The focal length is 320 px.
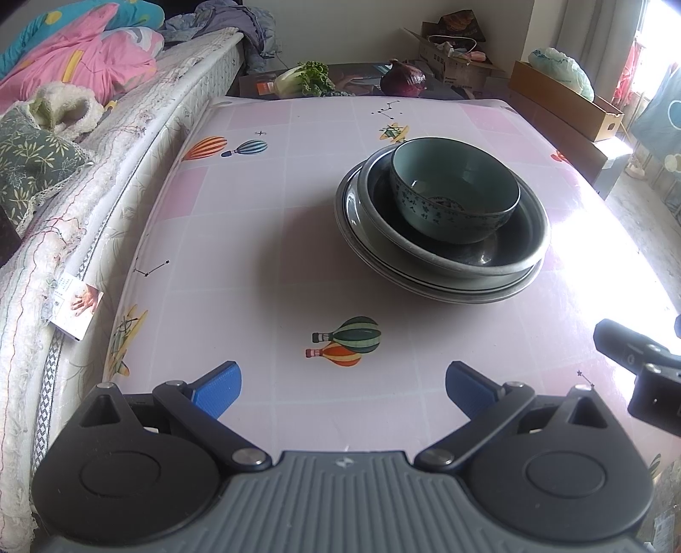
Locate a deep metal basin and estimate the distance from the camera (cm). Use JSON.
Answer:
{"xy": [489, 255], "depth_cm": 25.5}

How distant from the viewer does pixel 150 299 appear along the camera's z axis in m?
0.252

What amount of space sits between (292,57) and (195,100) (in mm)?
1173

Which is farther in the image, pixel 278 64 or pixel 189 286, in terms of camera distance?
pixel 278 64

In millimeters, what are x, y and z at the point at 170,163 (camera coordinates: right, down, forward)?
(-358, -262, 553)

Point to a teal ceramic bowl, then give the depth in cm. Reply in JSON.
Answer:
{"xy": [454, 196], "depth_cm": 29.0}

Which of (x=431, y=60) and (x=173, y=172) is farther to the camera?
(x=431, y=60)

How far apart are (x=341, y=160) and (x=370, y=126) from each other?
0.109 m

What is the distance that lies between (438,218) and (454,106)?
42.2 cm

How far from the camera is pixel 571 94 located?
0.671 meters

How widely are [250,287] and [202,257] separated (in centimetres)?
6.4

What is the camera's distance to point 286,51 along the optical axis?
4.714 ft

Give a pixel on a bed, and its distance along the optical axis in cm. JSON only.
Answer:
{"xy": [106, 141], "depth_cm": 33.2}

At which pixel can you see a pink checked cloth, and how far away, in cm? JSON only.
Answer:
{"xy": [264, 238], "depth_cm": 29.4}

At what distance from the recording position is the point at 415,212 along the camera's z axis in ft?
0.776

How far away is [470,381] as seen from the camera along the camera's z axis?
11.2 cm

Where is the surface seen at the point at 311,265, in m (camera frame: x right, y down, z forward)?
(-0.027, -0.021, 0.276)

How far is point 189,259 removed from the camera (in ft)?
0.912

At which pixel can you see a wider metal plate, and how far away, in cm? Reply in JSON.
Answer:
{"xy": [382, 259], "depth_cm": 23.2}

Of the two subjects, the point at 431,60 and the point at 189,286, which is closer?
the point at 189,286

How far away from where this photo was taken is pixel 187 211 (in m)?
0.317

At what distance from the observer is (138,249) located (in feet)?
0.997
